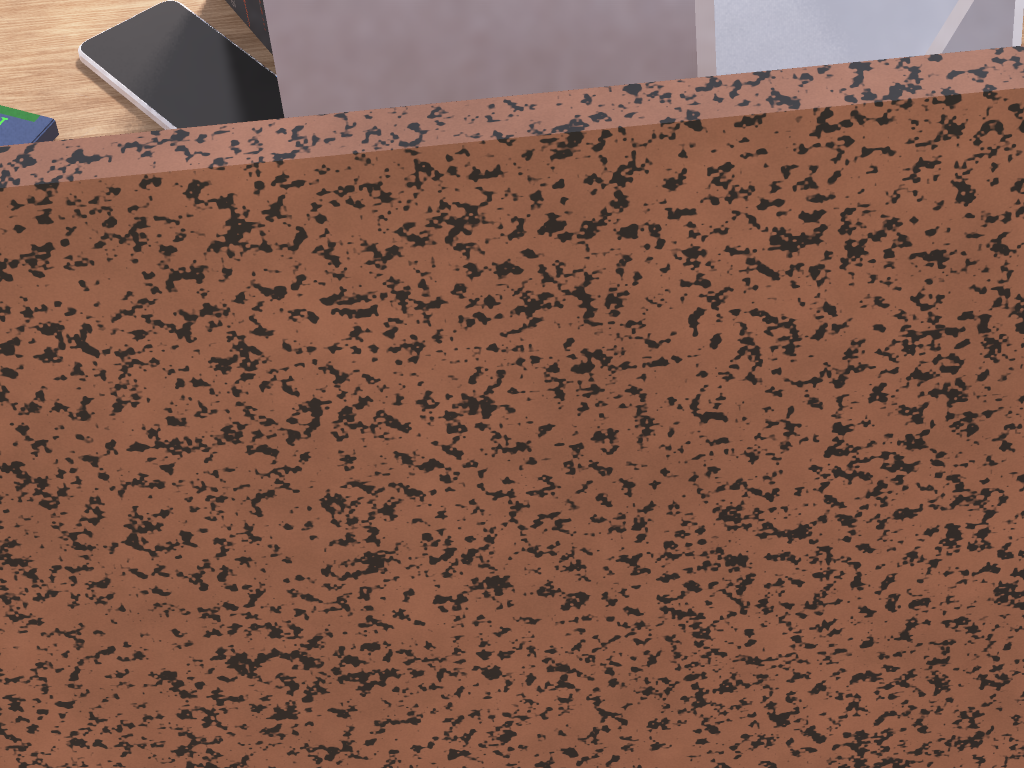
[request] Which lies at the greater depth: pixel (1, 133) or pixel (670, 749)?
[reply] pixel (1, 133)
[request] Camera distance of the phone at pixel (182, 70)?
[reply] 1.50 m
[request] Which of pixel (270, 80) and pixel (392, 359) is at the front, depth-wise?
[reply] pixel (392, 359)
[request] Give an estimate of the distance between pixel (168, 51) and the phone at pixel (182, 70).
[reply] 0.02 m
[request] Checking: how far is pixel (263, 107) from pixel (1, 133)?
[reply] 0.15 m
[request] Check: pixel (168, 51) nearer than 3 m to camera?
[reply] yes
